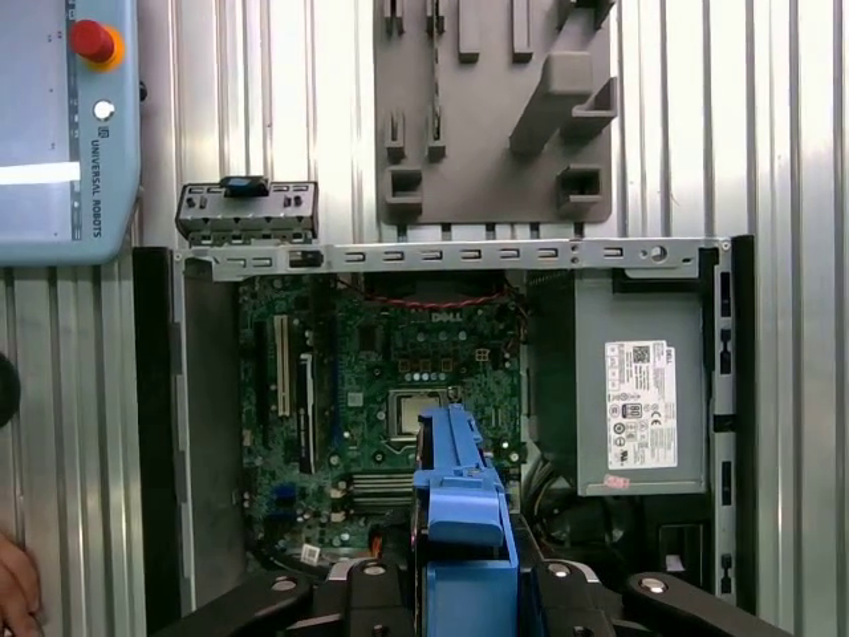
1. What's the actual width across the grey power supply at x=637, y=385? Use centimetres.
~7.8 cm.
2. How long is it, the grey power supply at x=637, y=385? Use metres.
~0.121 m.
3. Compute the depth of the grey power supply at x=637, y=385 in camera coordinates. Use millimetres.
~315 mm.
